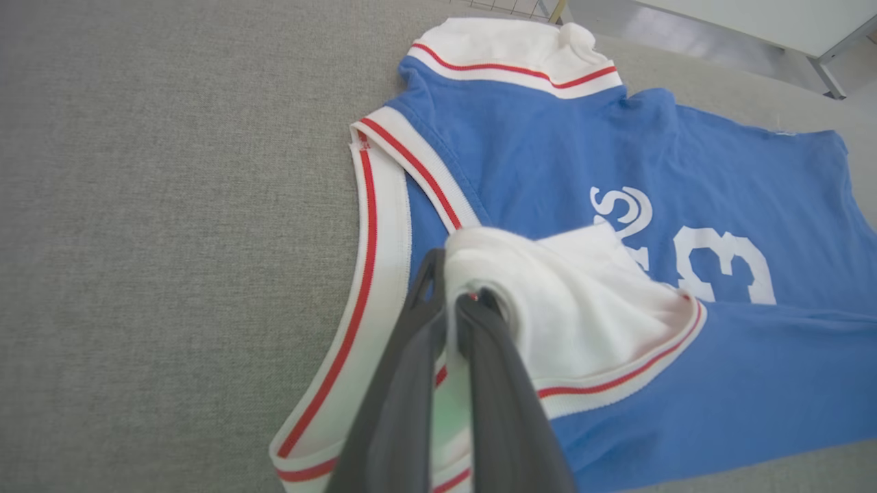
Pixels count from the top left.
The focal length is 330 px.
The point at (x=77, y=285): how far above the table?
0.0 in

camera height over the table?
6.4 in

